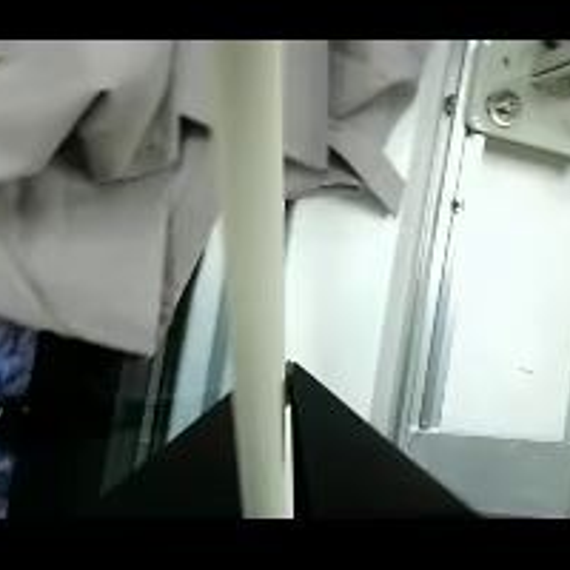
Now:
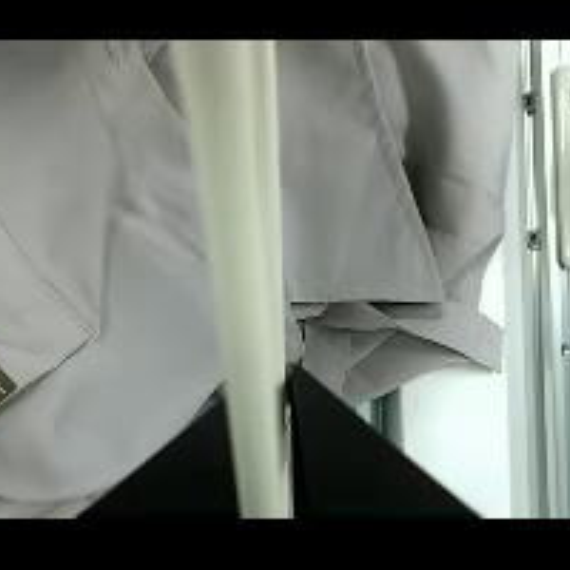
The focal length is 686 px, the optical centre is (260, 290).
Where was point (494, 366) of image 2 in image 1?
[391, 207]
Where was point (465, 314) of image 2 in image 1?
[366, 145]
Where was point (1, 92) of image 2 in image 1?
out of view
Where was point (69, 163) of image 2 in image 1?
out of view
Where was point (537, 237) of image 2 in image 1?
[450, 102]
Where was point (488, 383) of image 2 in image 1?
[381, 223]
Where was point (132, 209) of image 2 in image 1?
out of view
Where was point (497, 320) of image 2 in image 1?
[401, 171]
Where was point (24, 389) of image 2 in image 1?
out of view
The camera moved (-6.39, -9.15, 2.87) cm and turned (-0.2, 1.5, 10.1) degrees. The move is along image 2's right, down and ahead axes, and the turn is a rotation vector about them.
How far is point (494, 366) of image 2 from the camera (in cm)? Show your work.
Same point in image 1: (391, 207)
Lens distortion: small
With the camera's turn undone = (391, 207) rotated by (0.2, -1.5, -10.1) degrees = (356, 185)
Parallax in y = 185 − 366 = -181 px
Pixels from centre = 185 − 290 = -105 px
Depth = (focal length × move down − pixels from centre × move ahead) ÷ parallax = (686 × (-9.15) − (-105) × 2.87) ÷ (-181) = (-6276.9 − (-301.35)) ÷ (-181) = -5975.55 ÷ (-181) = 33.0 cm
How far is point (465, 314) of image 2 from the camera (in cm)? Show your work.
Same point in image 1: (366, 145)
Lens distortion: small
With the camera's turn undone = (366, 145) rotated by (0.2, -1.5, -10.1) degrees = (321, 128)
Parallax in y = 128 − 314 = -186 px
Pixels from centre = 128 − 290 = -162 px
Depth = (focal length × move down − pixels from centre × move ahead) ÷ parallax = (686 × (-9.15) − (-162) × 2.87) ÷ (-186) = (-6276.9 − (-464.94)) ÷ (-186) = -5811.96 ÷ (-186) = 31.2 cm
